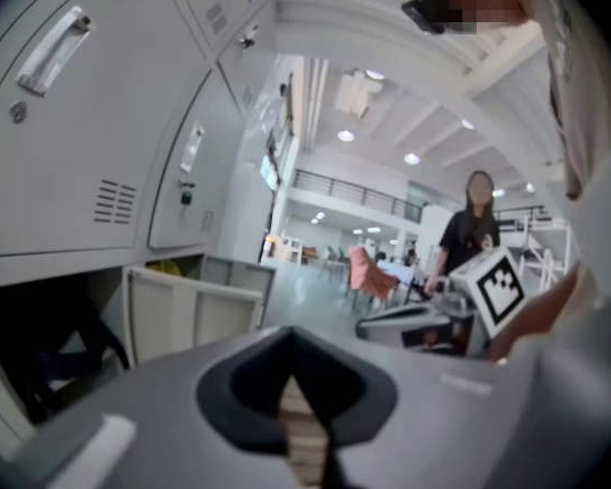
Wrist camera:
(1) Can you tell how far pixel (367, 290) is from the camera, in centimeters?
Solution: about 223.2cm
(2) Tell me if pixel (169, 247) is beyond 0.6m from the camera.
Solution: no
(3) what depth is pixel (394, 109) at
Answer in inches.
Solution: about 149.4in
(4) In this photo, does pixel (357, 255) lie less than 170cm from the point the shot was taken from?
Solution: no
